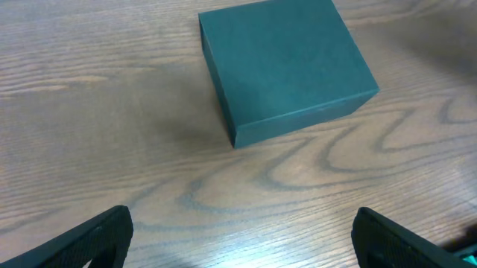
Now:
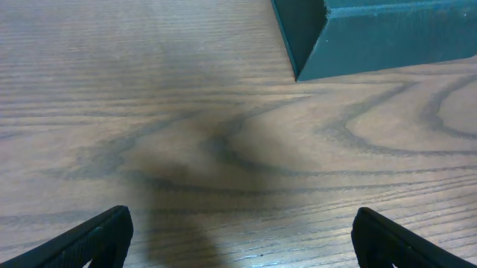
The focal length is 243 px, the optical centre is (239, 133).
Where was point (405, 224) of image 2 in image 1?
[303, 233]
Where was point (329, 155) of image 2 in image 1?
[256, 196]
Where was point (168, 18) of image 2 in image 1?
[145, 113]
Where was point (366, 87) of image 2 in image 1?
[280, 145]
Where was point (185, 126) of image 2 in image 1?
[165, 189]
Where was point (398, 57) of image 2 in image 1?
[297, 126]
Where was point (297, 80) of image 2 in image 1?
[234, 148]
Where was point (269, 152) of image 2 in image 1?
[219, 199]
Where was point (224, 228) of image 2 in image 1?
[195, 250]
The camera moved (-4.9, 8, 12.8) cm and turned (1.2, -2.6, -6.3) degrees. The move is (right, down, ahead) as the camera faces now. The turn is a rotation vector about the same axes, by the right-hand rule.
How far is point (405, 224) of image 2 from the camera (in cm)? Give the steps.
In image 1: (303, 233)
Lens distortion: small
With the camera's turn undone = (303, 233) rotated by (-1.2, 2.6, 6.3) degrees = (304, 247)
Disparity in x = 304 − 405 = -101 px
Pixels from centre = 304 − 239 = 65 px
Depth = (focal length × move right − pixels from centre × move ahead) ÷ disparity = (243 × (-4.9) − 65 × 12.8) ÷ (-101) = (-1190.7 − 832) ÷ (-101) = -2022.7 ÷ (-101) = 20.0 cm
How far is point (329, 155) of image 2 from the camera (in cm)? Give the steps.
In image 1: (256, 196)
Lens distortion: small
With the camera's turn undone = (256, 196) rotated by (-1.2, 2.6, 6.3) degrees = (260, 204)
Disparity in x = 260 − 329 = -69 px
Pixels from centre = 260 − 239 = 21 px
Depth = (focal length × move right − pixels from centre × move ahead) ÷ disparity = (243 × (-4.9) − 21 × 12.8) ÷ (-69) = (-1190.7 − 268.8) ÷ (-69) = -1459.5 ÷ (-69) = 21.2 cm
